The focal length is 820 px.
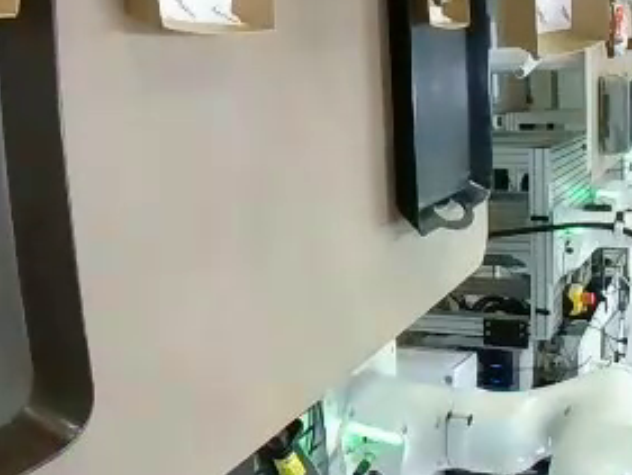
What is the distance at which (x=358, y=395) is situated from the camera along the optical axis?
1.11 metres

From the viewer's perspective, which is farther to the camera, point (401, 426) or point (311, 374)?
point (401, 426)

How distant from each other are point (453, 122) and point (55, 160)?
0.68 m

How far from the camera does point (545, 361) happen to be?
2.94 metres

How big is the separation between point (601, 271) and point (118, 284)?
2602mm

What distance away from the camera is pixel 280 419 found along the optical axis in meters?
0.65

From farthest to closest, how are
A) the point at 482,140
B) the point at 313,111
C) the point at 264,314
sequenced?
the point at 482,140 → the point at 313,111 → the point at 264,314

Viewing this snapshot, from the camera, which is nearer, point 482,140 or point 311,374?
point 311,374

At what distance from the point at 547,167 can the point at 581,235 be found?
0.30 meters

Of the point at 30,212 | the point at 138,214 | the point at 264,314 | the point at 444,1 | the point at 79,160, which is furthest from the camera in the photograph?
the point at 444,1

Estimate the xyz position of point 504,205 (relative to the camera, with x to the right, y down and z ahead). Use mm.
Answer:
(605, -102, 2567)

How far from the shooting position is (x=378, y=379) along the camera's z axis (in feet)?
3.70

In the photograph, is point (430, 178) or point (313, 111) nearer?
point (313, 111)

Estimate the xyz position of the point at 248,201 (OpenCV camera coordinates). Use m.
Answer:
(-0.050, -0.026, 0.596)

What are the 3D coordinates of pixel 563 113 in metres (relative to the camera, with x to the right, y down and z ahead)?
(0.831, -0.421, 2.641)

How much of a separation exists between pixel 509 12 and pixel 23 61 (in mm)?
329

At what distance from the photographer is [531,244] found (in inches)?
98.35

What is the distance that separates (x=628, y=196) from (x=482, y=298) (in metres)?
0.63

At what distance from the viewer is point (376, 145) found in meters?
0.79

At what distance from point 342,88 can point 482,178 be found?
395mm

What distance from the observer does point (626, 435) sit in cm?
89.2

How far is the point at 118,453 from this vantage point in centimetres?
47.3

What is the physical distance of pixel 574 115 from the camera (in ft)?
8.35
